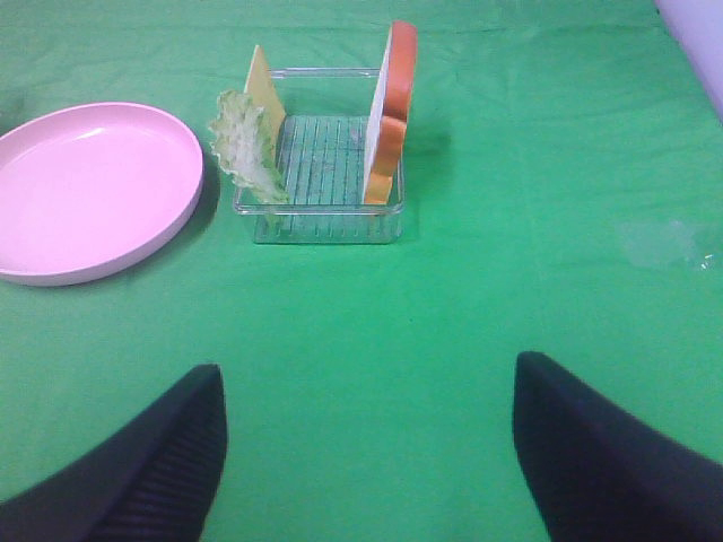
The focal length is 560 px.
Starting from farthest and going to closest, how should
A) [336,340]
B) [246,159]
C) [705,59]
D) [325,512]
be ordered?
1. [705,59]
2. [246,159]
3. [336,340]
4. [325,512]

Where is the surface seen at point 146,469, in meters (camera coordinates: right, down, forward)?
(-0.030, 0.030, 0.079)

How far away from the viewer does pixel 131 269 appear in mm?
449

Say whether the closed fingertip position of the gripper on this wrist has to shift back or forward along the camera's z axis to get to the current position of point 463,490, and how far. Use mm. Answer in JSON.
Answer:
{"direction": "forward", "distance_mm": 216}

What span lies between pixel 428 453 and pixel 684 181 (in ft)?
1.131

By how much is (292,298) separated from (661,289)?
279mm

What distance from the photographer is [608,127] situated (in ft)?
1.826

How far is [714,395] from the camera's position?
373mm

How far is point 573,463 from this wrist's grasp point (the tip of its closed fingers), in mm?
44

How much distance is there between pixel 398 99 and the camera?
1.313 feet

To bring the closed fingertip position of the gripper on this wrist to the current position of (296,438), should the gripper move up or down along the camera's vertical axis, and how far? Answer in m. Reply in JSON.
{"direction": "down", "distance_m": 0.088}

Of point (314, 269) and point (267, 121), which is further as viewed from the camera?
point (267, 121)

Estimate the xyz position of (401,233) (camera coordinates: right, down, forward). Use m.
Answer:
(0.034, -0.014, 0.469)

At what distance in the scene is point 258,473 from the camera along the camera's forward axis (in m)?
0.345

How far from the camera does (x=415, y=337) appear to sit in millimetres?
404

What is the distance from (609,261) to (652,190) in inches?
3.92

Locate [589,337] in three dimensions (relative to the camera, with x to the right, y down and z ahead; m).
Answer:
(0.162, 0.062, 0.403)

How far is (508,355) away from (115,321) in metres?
0.285

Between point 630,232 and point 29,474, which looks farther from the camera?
point 630,232

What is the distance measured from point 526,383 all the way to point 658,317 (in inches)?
13.96

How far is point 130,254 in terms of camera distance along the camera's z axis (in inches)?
16.87

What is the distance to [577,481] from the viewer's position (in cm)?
9.1

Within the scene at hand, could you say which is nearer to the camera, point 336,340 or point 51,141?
point 336,340

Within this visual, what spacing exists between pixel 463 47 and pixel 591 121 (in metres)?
0.178

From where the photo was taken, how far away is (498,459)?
34.8cm

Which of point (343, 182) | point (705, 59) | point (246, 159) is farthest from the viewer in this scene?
point (705, 59)

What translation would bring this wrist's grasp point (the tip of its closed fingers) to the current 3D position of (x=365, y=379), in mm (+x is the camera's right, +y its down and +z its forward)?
(3, 57, 263)
